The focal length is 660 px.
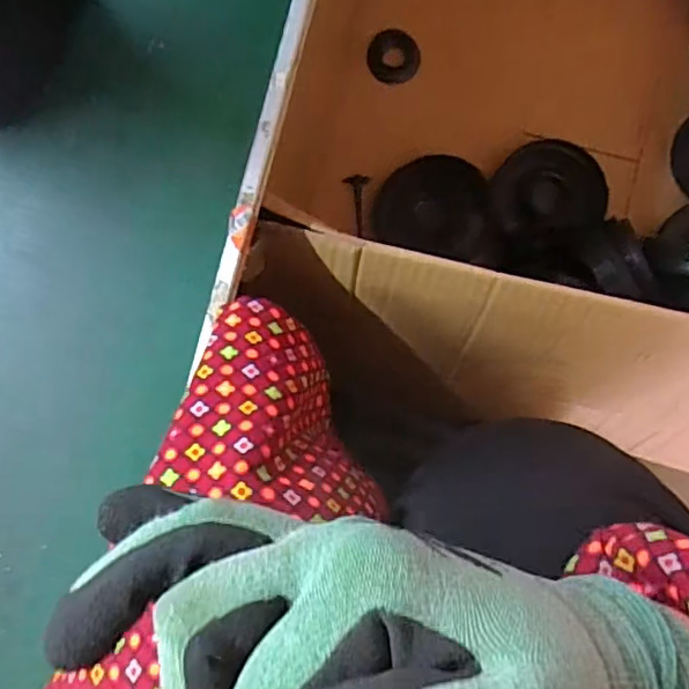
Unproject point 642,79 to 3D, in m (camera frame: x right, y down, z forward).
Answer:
(0.340, -0.303, 0.751)

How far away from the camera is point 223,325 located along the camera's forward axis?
342 millimetres

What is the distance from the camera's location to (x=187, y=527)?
7.17 inches

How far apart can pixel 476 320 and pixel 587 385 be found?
0.367 ft

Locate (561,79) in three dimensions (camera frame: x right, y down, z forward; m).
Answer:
(0.253, -0.310, 0.767)

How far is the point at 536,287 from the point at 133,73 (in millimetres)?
270

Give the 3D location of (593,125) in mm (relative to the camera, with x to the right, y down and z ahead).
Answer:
(292, -257, 770)

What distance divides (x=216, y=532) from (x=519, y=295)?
278 mm

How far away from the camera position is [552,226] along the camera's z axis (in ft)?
2.27

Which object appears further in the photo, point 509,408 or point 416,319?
point 509,408

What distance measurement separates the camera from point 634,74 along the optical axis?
2.465 ft

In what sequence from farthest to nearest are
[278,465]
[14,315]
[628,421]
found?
[628,421], [14,315], [278,465]

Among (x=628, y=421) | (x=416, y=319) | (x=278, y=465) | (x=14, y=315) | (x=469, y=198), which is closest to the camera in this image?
(x=278, y=465)

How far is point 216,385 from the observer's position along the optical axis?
31.6cm

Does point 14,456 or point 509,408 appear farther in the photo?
point 509,408

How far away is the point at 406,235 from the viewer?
73.8cm

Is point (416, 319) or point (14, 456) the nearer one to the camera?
point (14, 456)

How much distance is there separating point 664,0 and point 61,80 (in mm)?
663

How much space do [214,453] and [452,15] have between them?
2.147ft

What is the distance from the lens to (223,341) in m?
0.33

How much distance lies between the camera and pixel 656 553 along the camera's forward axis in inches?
8.80

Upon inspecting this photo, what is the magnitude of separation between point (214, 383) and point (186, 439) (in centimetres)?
3.1

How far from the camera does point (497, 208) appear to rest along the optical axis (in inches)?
28.15
